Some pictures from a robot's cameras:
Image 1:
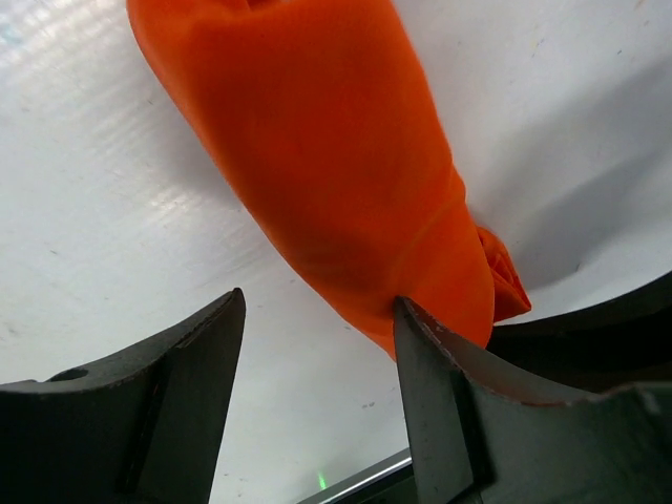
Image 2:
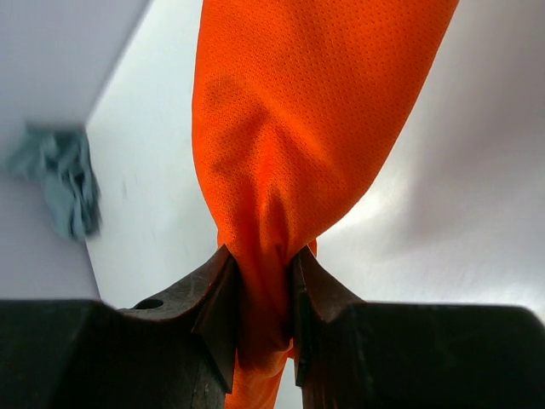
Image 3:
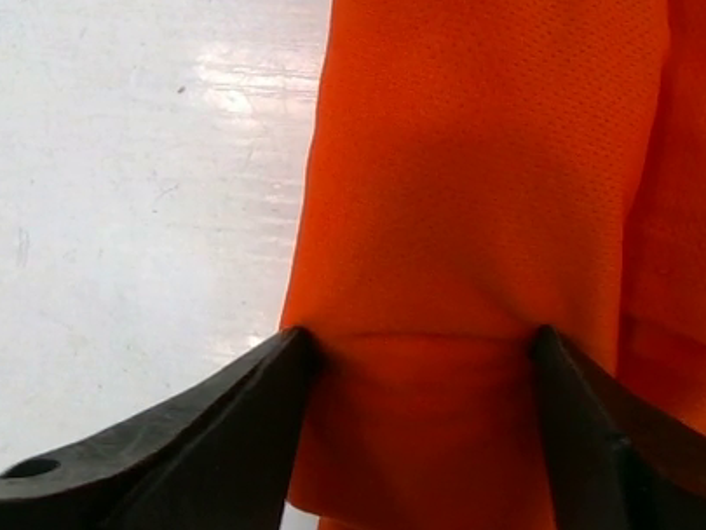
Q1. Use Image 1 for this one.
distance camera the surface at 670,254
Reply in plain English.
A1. Its depth is about 0.270 metres.

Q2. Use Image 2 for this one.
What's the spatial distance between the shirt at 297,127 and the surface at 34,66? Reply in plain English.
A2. Somewhere around 0.547 metres.

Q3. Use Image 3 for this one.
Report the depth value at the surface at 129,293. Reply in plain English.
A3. 0.175 metres or so.

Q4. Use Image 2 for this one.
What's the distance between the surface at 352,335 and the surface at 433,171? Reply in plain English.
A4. Approximately 0.219 metres.

